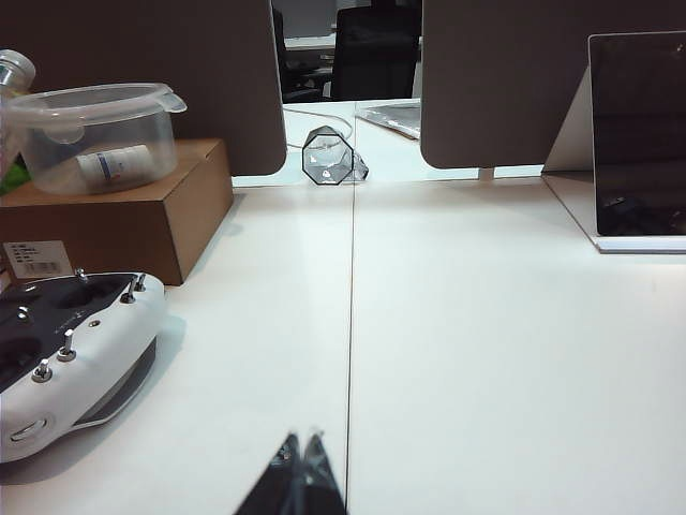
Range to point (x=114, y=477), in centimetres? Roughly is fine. 29
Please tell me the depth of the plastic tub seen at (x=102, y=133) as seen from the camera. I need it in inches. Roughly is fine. 18
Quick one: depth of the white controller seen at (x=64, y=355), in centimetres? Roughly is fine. 29
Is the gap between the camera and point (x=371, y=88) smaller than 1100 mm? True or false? false
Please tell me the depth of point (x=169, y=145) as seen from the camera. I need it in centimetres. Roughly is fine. 52
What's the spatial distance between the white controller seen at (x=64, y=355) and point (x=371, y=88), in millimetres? 2294
